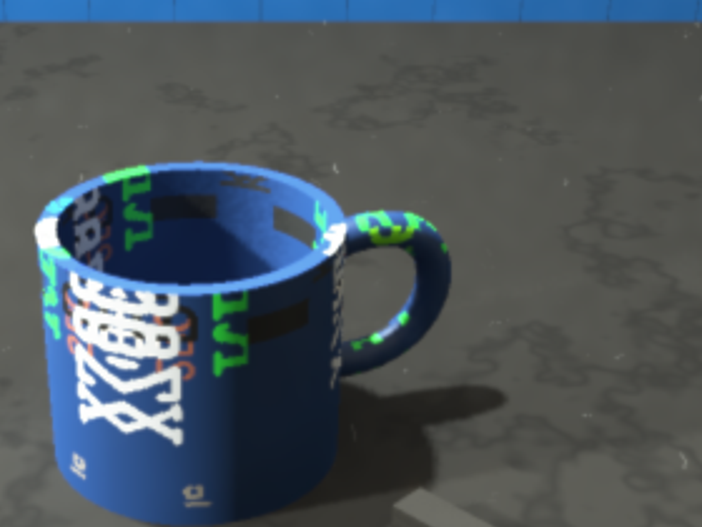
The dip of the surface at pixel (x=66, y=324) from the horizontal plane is 90 degrees.
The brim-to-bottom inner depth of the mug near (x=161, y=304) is 6 cm.
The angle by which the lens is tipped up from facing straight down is 63 degrees.
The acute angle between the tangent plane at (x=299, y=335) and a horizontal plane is 90 degrees.
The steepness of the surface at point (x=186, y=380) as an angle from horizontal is 90 degrees.
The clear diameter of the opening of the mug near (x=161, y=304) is 7 cm.
